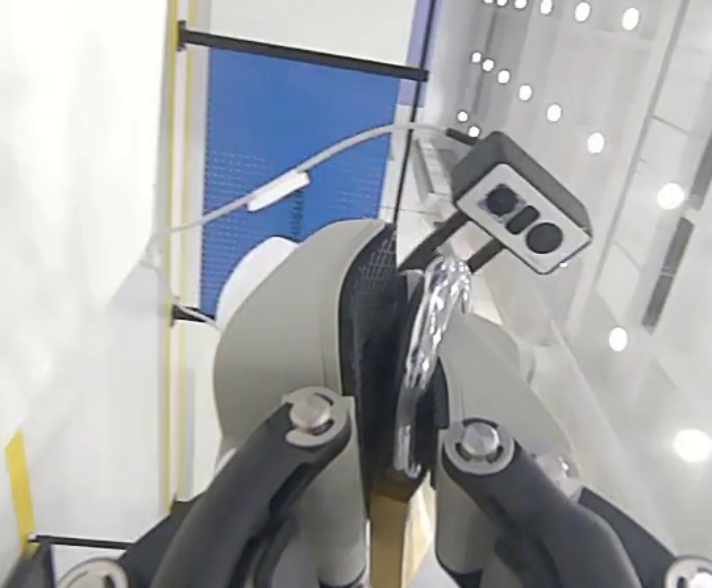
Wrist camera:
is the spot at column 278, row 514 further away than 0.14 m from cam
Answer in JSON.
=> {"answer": false}
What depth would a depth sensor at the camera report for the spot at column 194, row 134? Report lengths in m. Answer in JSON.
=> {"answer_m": 3.12}
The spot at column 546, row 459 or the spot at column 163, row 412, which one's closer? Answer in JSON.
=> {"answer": "spot at column 546, row 459"}
